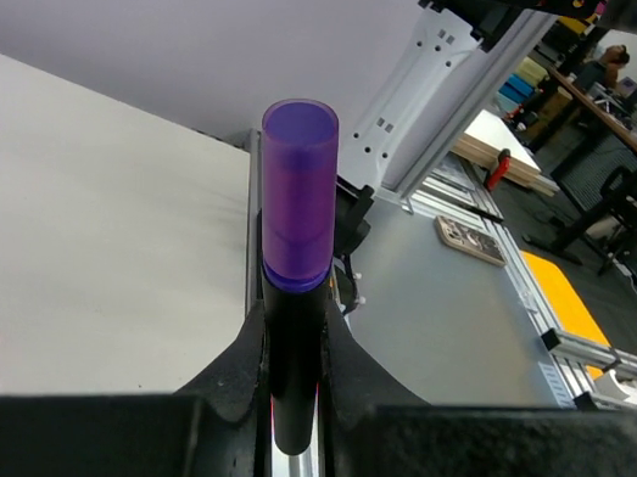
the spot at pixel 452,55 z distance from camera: 18.1 inches.
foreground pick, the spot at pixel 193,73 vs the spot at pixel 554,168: The spot at pixel 193,73.
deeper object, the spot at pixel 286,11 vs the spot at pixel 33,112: The spot at pixel 286,11.
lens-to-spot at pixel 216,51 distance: 27.0 inches.
